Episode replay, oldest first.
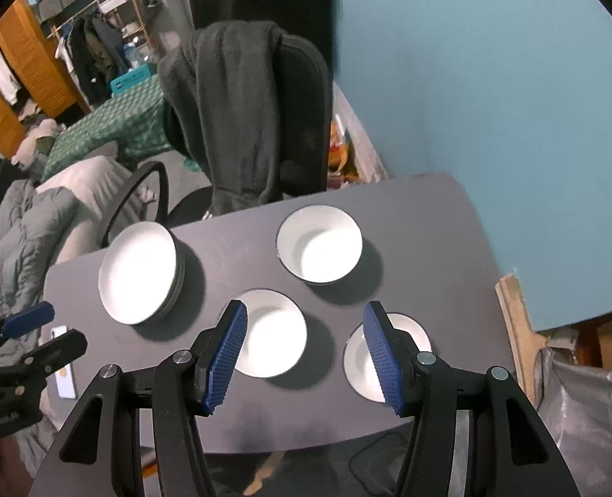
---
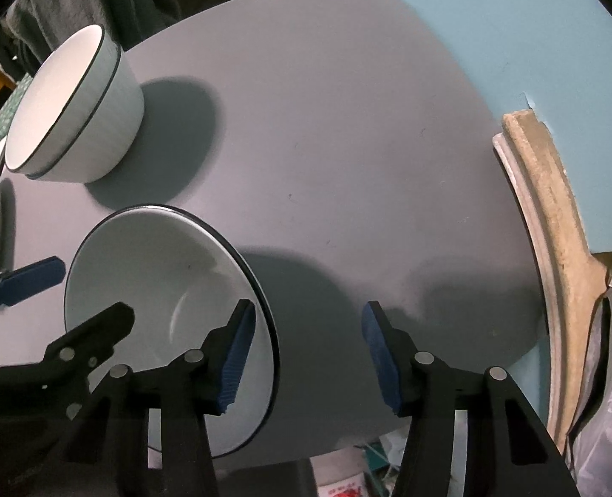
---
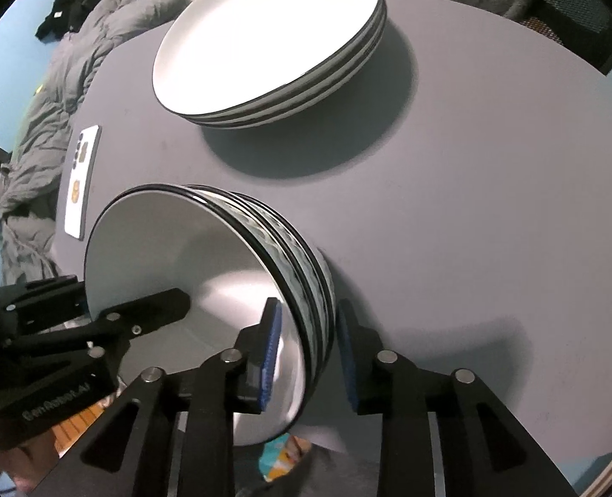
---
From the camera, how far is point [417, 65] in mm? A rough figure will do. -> It's 131mm away.
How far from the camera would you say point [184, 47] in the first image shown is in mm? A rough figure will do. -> 353mm or so.
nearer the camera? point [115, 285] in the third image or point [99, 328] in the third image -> Point [99, 328] in the third image is in front.
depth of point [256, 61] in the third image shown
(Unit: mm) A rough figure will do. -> Approximately 154mm.
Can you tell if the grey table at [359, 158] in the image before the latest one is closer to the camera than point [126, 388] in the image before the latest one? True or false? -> False
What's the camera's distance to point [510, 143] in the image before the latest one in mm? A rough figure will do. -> Around 112mm.
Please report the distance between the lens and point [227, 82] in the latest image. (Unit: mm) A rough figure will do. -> It's about 160mm away.
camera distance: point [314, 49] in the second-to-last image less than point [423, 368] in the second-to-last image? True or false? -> False
